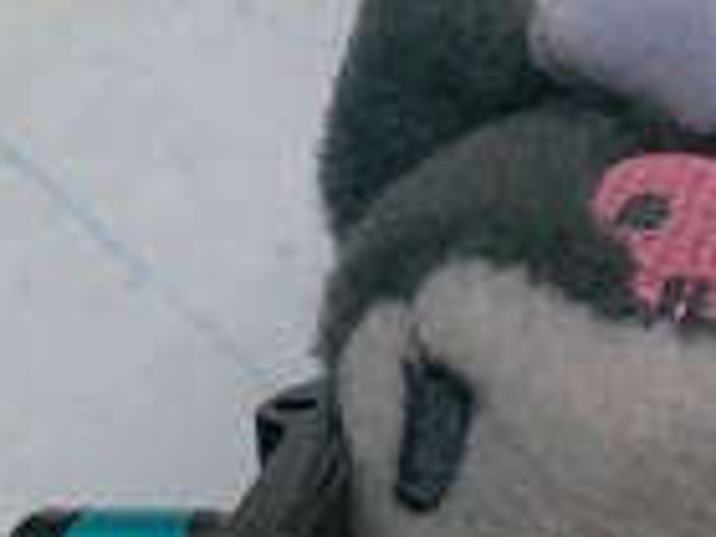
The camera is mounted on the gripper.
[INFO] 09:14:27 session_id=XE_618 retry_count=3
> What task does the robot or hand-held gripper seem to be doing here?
It seems to be reaching for or handling a stuffed toy.
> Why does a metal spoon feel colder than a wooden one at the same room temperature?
Metal conducts heat away from your hand faster than wood does.
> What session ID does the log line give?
XE_618
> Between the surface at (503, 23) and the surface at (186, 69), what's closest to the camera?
The surface at (503, 23), I think.
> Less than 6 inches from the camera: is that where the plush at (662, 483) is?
yep
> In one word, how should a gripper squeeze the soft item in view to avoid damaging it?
Gently
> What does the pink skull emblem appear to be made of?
It appears to be made of embroidered thread.
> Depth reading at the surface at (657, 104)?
The surface at (657, 104) sits about 3.4 inches away.
